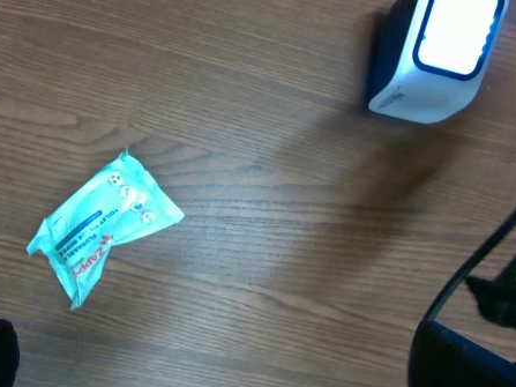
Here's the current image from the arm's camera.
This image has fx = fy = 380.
State whether the teal packet near (x=119, y=208) appears left or right of the gripper.
left
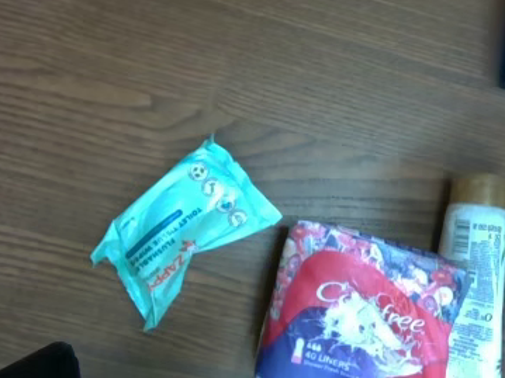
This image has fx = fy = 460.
State whether the white printed plastic tube near (x=478, y=215) appears left or right of the gripper.
right
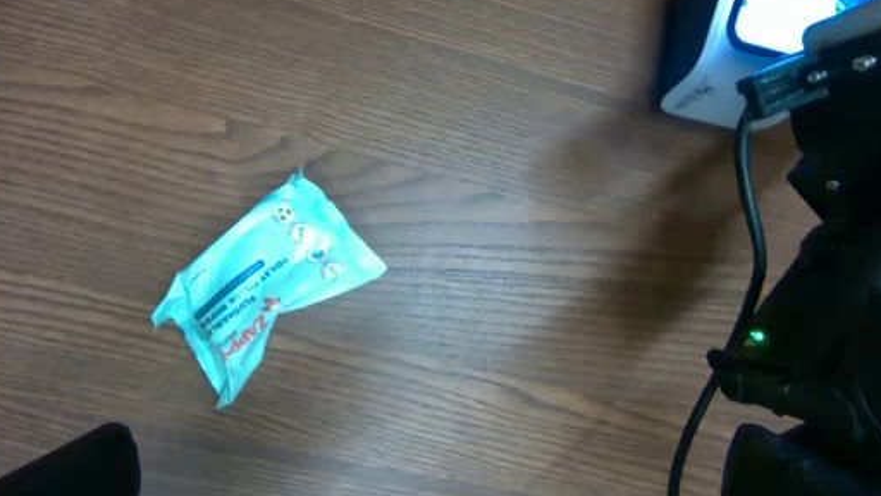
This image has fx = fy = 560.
State whether the teal packet near (x=289, y=257) appears left or right of the gripper.
left
